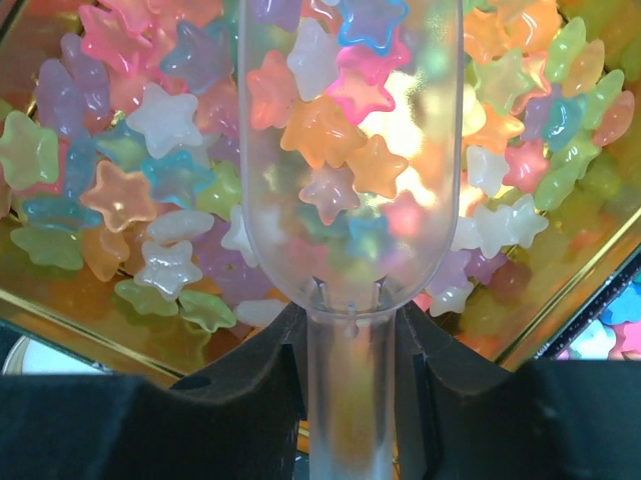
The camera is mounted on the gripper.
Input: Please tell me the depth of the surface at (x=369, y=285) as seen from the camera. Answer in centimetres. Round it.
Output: 11 centimetres
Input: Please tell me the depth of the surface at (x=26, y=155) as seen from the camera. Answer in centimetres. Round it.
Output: 13 centimetres
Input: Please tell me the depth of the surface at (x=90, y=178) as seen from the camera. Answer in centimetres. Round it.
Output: 14 centimetres
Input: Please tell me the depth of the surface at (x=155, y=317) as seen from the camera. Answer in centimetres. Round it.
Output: 15 centimetres
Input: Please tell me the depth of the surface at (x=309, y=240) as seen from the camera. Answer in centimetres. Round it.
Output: 11 centimetres
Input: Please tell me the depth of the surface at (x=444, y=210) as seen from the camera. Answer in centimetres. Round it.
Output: 11 centimetres
